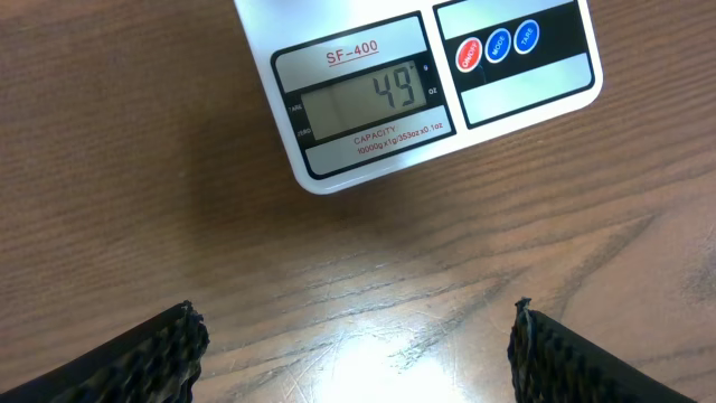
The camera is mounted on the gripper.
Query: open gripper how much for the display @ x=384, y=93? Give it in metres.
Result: 0.019
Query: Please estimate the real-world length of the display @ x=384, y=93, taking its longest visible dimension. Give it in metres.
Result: 0.051
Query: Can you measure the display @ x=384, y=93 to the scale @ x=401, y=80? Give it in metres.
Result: 0.009
